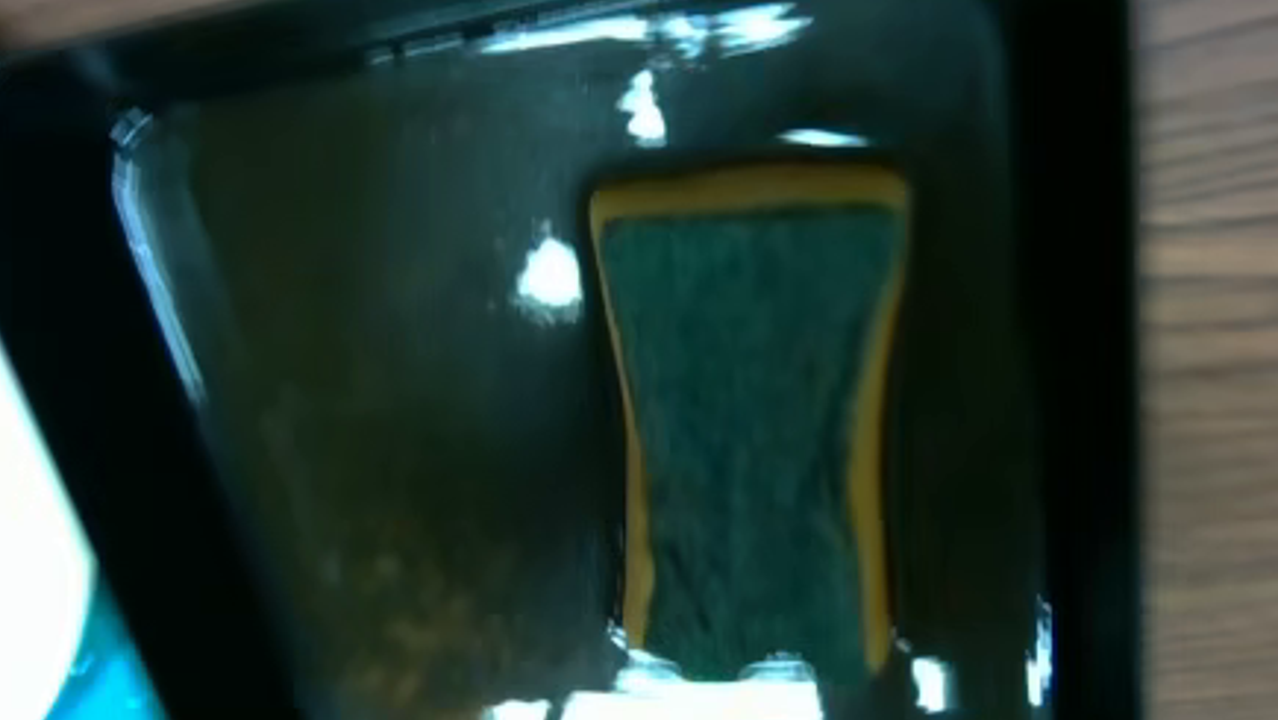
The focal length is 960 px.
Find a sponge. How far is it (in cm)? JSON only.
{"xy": [750, 251], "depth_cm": 15.5}
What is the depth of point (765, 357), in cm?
16.2
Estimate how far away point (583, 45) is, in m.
0.172
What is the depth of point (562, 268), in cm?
18.7
